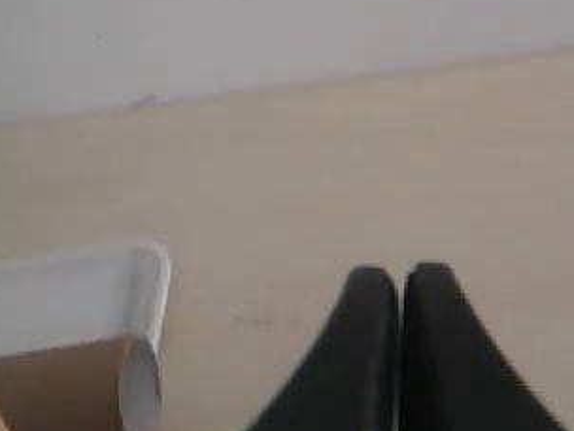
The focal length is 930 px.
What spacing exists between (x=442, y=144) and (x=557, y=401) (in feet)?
0.71

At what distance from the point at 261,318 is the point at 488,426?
42.6 centimetres

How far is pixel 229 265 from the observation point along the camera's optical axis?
546mm

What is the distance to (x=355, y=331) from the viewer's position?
3.91 inches

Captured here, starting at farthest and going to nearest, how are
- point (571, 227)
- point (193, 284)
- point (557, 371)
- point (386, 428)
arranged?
1. point (193, 284)
2. point (571, 227)
3. point (557, 371)
4. point (386, 428)

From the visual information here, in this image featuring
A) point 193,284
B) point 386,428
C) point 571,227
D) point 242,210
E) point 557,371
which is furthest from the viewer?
point 242,210

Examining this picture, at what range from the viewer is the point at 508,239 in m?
0.50

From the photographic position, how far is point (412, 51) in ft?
2.15

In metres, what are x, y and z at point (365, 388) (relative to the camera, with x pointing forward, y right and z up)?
(0.089, 0.007, -0.016)

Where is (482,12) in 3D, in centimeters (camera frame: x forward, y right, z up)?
(62.8, 13.5, 14.0)

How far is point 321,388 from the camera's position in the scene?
8.9 centimetres

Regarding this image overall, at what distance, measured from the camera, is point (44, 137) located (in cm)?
71.6

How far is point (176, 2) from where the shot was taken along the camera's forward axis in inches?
25.65

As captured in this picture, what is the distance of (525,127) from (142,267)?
0.25m

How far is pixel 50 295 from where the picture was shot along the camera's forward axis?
1.830 feet

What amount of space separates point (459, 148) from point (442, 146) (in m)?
0.01

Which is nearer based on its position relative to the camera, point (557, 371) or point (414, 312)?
point (414, 312)

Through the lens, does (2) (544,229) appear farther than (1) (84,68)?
No

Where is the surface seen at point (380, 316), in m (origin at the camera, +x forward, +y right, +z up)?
(0.102, 0.010, -0.011)

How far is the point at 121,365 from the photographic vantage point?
16.48 inches

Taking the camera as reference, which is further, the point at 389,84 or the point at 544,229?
the point at 389,84

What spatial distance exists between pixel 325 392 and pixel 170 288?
18.02 inches

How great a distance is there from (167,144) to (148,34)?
0.08 metres
